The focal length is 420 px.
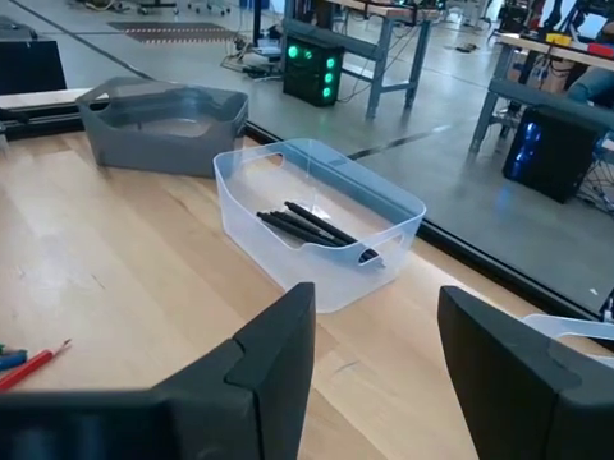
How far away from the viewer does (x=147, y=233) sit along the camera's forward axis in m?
0.457

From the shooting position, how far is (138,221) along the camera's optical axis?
474 mm

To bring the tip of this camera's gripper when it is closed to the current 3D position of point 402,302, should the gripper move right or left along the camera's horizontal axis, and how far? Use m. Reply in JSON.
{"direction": "right", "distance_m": 0.073}

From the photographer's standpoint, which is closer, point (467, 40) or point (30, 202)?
point (30, 202)

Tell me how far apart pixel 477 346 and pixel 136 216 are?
46.0 cm

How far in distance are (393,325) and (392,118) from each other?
3454 mm

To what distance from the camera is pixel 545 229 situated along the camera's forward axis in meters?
2.277

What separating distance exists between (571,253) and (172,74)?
3449 millimetres

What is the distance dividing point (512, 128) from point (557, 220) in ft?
3.806

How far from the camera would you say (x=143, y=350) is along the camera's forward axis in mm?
330

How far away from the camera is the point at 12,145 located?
0.595m

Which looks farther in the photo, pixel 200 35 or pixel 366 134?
pixel 200 35

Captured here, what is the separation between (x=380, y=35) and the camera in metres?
3.297

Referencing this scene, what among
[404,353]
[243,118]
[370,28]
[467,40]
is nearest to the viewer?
[404,353]

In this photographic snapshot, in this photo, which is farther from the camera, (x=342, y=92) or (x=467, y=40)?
(x=467, y=40)

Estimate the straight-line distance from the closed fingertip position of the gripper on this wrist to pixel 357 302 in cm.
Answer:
29.1

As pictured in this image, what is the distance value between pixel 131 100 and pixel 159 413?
0.715m

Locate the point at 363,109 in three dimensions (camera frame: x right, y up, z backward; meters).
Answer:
(0.518, 1.087, -3.701)

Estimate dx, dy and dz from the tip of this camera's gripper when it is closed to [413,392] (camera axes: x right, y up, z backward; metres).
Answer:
(0.062, -0.108, -0.206)

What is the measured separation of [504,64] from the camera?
9.740 ft

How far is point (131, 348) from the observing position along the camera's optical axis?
1.089 ft

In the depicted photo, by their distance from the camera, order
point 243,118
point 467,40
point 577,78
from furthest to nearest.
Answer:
point 467,40, point 577,78, point 243,118

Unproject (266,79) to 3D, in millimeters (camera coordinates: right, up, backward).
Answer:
(-386, 1479, -4132)

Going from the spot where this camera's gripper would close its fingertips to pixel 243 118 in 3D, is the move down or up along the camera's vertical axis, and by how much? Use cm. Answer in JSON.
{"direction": "up", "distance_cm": 17.7}

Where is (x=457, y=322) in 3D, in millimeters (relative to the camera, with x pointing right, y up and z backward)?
(34, -21, -90)

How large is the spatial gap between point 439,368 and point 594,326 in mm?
120

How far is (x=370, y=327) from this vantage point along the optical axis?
0.367 metres
